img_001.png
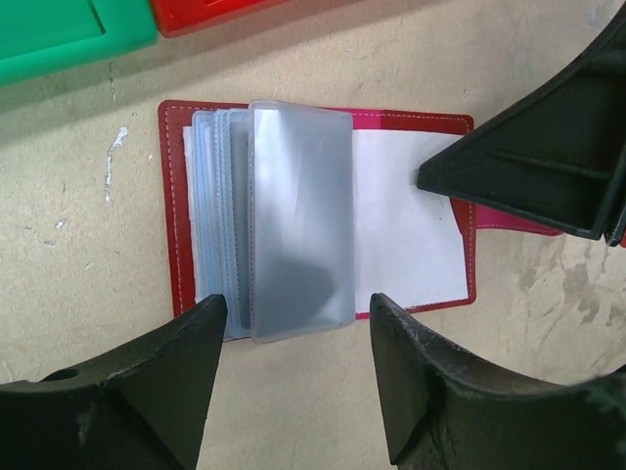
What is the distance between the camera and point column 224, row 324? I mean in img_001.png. about 0.145m
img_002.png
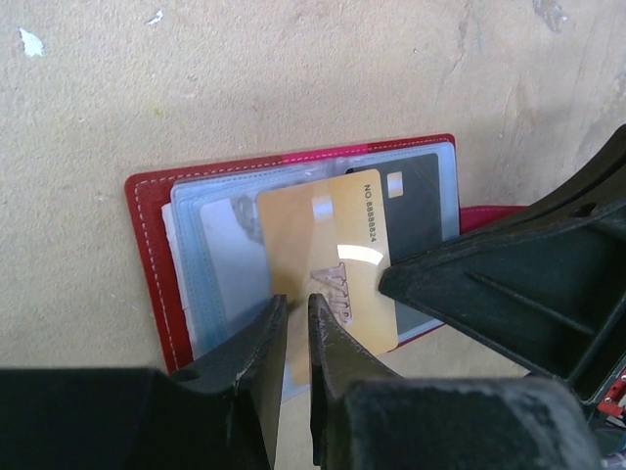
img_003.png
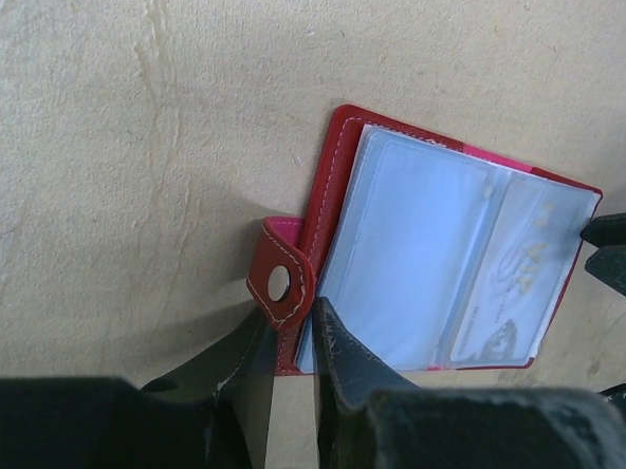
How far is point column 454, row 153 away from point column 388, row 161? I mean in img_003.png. about 0.031m
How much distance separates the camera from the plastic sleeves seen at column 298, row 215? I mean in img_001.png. about 0.161m
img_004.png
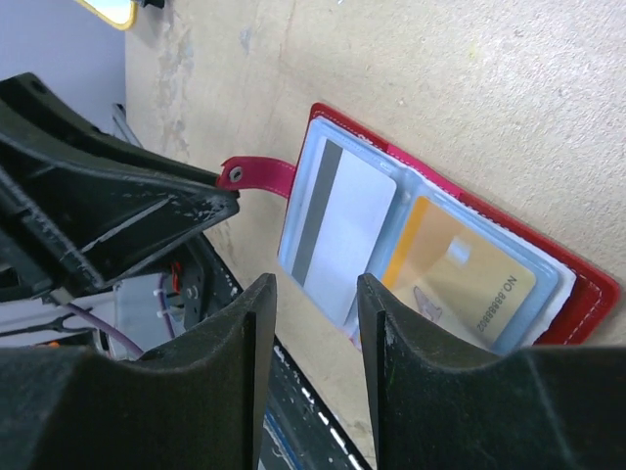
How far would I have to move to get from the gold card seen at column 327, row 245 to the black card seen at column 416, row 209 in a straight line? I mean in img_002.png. about 0.052m
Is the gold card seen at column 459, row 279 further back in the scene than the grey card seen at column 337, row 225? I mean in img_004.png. no
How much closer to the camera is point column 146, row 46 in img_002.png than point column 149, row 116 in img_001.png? 0.029m
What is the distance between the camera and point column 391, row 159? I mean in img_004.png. about 0.165m
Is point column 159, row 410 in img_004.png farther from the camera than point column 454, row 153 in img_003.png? no
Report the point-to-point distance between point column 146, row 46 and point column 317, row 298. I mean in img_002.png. about 0.102m
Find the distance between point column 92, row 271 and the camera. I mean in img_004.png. about 0.190m
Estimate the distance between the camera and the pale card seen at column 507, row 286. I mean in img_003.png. about 0.191m
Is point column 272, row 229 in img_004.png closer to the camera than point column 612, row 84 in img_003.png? no
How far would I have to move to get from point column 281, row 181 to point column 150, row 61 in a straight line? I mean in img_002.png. about 0.059m
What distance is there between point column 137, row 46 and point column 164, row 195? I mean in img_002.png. about 0.049m
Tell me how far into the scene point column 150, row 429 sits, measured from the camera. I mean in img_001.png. about 0.079m
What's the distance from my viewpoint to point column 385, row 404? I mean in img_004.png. about 0.089m
